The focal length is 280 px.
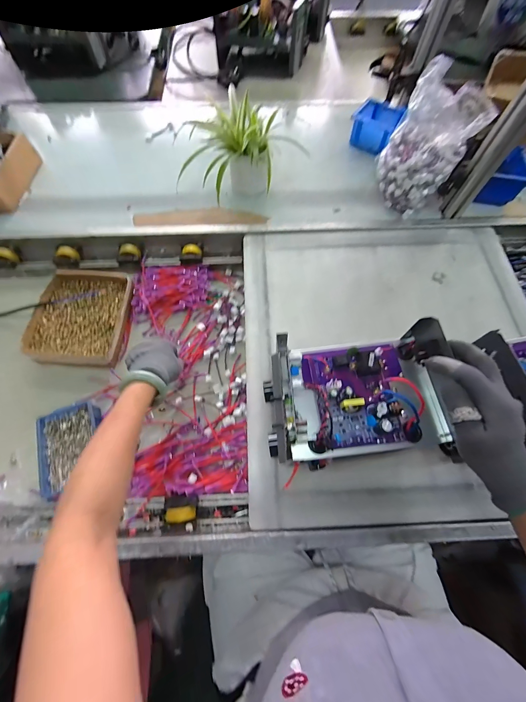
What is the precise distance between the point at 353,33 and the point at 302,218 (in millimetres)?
1105

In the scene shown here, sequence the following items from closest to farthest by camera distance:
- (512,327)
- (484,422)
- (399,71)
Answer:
(484,422) < (512,327) < (399,71)

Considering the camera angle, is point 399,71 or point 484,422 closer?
point 484,422

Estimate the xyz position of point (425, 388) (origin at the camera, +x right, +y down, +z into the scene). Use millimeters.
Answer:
(223, 52, 384)

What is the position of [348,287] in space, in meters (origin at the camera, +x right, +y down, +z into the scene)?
(0.188, -0.141, 0.616)

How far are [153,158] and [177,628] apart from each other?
1462 millimetres

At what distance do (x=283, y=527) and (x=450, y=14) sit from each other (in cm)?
117.1

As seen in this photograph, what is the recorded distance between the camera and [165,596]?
0.941 metres

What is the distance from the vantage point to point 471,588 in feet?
2.331

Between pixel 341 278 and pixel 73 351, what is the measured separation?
1.951 feet

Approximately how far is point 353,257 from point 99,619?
0.686m

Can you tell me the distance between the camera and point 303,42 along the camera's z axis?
0.909 meters

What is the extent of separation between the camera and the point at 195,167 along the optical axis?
634mm

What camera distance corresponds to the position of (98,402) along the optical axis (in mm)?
580

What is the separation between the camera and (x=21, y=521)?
0.464 m

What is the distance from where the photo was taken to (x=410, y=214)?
65.4cm

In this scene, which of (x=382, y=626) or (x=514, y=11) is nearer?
(x=382, y=626)

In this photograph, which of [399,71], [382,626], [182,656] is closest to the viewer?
[382,626]

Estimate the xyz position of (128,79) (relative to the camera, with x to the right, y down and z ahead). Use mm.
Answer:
(-435, -880, 907)

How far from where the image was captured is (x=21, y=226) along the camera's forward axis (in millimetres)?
649

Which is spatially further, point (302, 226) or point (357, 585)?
point (302, 226)

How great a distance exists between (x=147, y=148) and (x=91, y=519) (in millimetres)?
916

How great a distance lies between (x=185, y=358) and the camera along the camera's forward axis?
2.004 feet
